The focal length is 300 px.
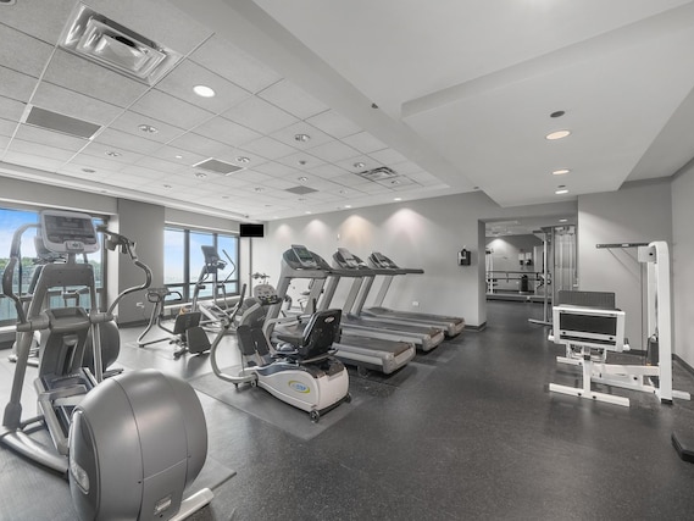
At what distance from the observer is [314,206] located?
8.22 meters

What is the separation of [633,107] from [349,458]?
3.61 meters

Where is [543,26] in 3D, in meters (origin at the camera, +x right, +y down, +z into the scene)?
(1.18, -1.41, 1.81)

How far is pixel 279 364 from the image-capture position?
3359 millimetres

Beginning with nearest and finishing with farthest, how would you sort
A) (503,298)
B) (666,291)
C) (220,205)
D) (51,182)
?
(666,291), (51,182), (220,205), (503,298)

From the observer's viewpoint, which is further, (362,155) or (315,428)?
(362,155)

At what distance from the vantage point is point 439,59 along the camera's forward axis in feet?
6.96

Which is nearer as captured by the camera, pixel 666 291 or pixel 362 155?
pixel 666 291

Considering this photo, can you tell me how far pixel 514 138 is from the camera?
120 inches

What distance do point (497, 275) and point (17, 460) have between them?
47.3 feet

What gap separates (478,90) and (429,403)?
2.99 meters

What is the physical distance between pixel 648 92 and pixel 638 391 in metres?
3.24

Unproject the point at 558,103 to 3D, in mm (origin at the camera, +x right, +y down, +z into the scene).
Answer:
(1683, -1256, 2400)

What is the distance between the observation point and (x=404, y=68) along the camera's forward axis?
2236 millimetres

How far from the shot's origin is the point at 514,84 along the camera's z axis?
7.12 ft

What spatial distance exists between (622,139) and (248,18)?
3616mm

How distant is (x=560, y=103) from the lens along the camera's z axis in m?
2.40

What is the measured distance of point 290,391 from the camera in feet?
10.2

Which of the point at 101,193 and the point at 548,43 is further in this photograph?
the point at 101,193

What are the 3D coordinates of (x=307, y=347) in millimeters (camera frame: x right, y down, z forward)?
(-408, 901, 3137)

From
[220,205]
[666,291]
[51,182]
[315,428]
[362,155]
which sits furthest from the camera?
[220,205]

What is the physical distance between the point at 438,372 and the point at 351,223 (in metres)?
5.12

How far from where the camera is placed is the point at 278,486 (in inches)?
79.0
